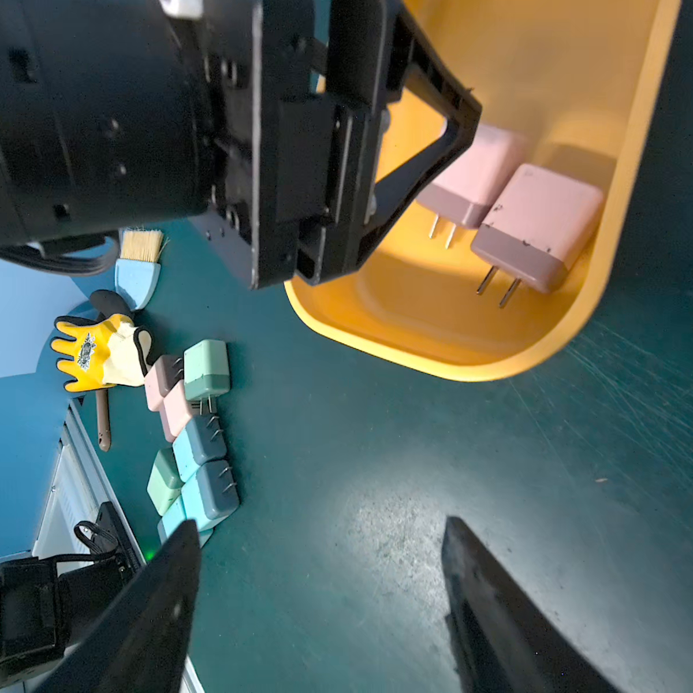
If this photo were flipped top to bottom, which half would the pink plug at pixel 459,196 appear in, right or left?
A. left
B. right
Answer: B
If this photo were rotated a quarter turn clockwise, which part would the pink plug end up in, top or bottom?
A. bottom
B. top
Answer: A
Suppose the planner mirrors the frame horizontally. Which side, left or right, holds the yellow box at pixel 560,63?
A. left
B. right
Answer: A
